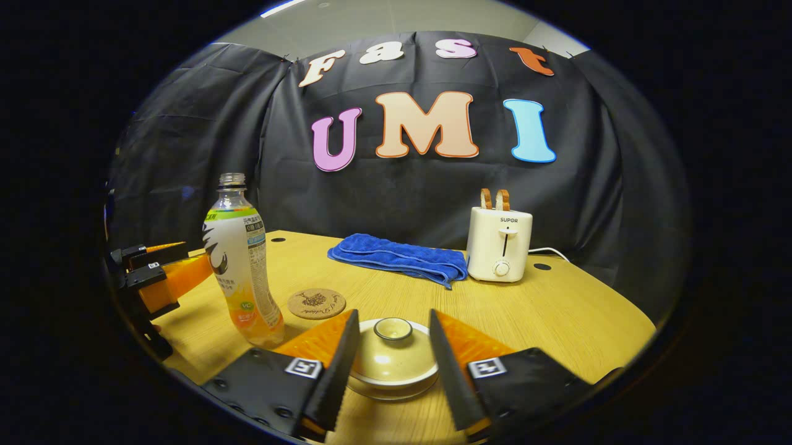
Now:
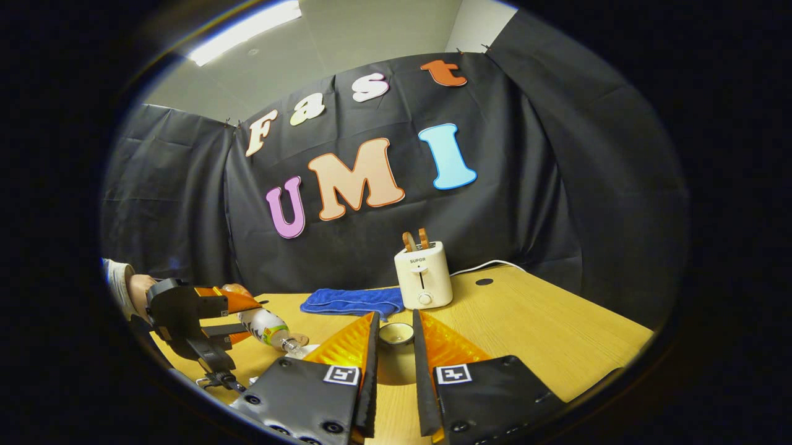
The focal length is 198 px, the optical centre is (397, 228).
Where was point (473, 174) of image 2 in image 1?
[552, 155]
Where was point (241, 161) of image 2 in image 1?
[291, 91]
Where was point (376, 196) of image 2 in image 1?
[447, 145]
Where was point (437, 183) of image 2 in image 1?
[515, 151]
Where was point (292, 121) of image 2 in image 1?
[362, 60]
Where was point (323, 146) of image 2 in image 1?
[396, 85]
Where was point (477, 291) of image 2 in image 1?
[540, 274]
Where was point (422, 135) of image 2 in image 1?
[507, 103]
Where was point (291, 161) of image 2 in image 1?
[353, 94]
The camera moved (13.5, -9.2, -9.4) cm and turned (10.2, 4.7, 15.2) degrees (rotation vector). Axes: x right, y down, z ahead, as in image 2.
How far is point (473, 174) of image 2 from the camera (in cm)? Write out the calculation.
In image 1: (552, 155)
Lens distortion: too large to triangulate
Depth by eye ~ 69.1 cm
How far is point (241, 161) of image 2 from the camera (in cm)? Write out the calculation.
In image 1: (291, 91)
Lens distortion: too large to triangulate
Depth by eye ~ 98.2 cm
